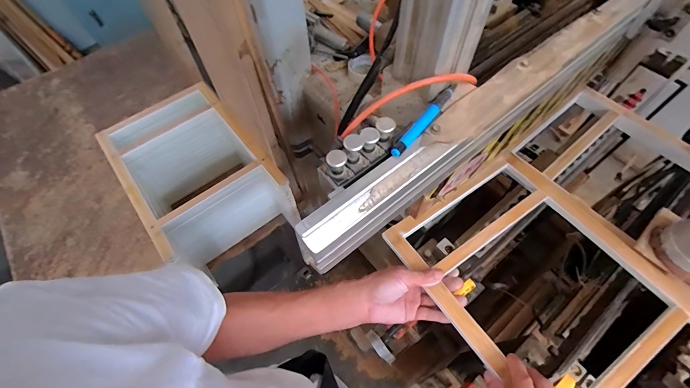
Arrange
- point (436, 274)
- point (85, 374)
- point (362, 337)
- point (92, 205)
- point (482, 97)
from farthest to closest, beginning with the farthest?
1. point (362, 337)
2. point (92, 205)
3. point (436, 274)
4. point (482, 97)
5. point (85, 374)

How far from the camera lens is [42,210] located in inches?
42.05

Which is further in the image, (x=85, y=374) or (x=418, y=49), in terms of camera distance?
(x=418, y=49)

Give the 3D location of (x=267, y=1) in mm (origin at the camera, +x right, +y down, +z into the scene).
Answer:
(-164, -406, 686)

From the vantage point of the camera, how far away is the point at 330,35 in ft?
3.141

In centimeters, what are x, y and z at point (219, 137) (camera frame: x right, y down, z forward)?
(-36.5, -16.3, 94.8)

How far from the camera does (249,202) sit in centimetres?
81.0

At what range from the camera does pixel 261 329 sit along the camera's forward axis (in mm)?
429

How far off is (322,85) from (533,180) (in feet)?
2.008

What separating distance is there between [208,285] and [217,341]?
0.072 meters

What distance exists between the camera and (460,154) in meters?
0.390

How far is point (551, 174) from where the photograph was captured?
0.574 m

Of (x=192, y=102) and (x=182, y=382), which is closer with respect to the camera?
(x=182, y=382)

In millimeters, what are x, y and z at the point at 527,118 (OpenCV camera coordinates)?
(278, -114, 496)

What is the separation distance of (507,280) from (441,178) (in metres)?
1.274

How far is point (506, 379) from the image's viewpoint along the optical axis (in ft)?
1.298

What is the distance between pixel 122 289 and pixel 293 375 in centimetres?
23.0

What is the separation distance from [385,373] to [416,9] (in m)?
1.402

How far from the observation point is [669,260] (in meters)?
0.447

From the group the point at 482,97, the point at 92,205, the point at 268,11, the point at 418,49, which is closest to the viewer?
the point at 418,49

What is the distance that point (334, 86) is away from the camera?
918 mm

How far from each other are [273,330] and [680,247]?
0.557 meters

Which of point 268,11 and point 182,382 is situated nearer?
point 182,382
